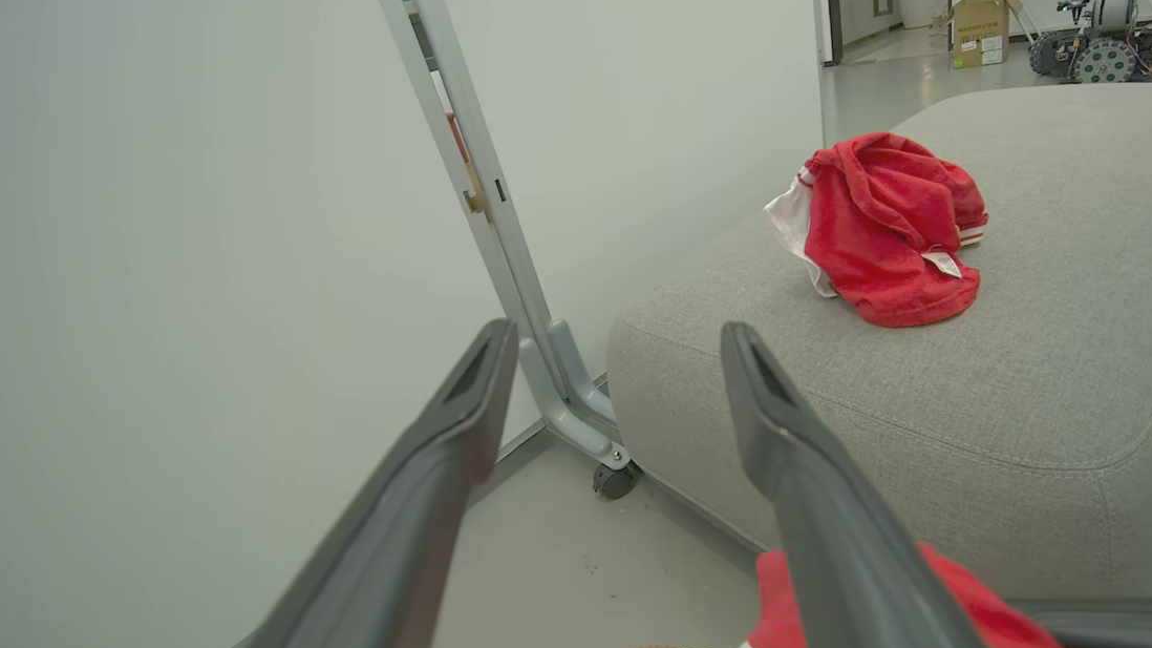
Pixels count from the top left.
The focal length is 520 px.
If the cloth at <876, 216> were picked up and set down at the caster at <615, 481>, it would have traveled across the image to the left.
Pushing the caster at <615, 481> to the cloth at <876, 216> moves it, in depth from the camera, closer
